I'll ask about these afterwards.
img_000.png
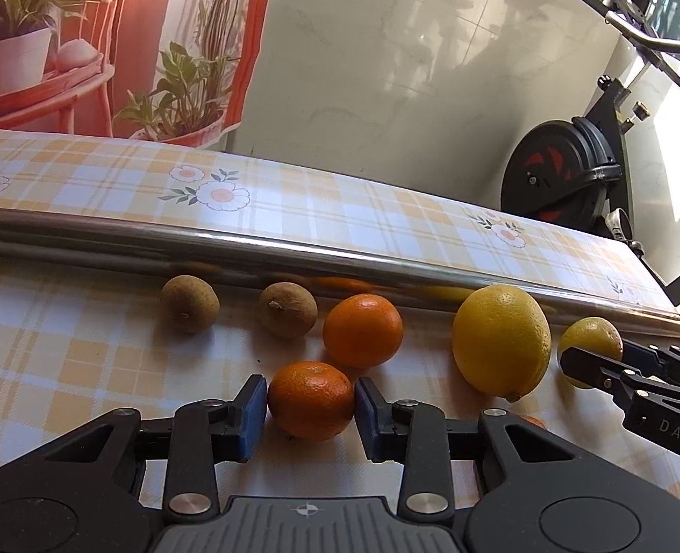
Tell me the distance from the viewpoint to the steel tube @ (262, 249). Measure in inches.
7.8 inches
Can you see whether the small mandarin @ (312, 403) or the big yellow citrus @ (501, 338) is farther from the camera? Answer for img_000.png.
the big yellow citrus
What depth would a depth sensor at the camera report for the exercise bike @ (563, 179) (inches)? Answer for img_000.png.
42.0 inches
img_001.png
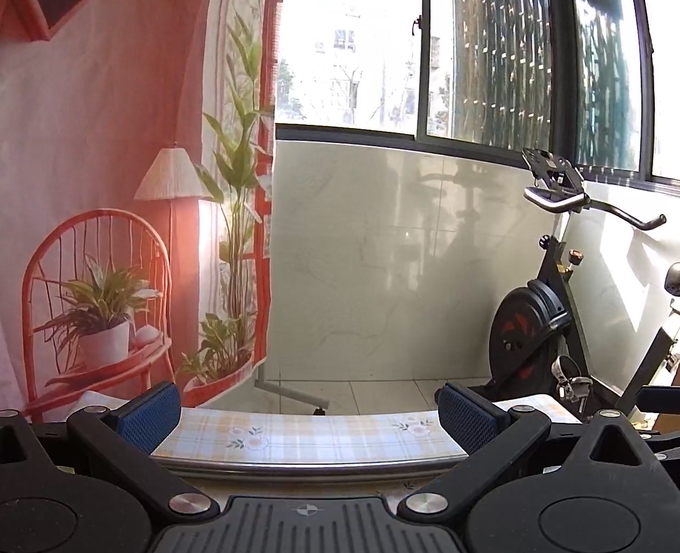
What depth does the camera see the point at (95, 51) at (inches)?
22.7 inches
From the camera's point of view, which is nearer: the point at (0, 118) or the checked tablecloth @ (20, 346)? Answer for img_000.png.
the checked tablecloth @ (20, 346)
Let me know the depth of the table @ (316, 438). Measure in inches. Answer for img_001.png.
23.3 inches
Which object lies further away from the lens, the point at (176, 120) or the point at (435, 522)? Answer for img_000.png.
the point at (176, 120)
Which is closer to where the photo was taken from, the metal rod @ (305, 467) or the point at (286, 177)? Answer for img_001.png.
the metal rod @ (305, 467)
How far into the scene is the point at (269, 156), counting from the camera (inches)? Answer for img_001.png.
49.6 inches
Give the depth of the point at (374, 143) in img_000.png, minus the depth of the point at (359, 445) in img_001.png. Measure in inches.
30.0 inches
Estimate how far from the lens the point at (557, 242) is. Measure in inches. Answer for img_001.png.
49.0 inches
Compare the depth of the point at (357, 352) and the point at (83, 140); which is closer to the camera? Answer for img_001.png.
the point at (83, 140)
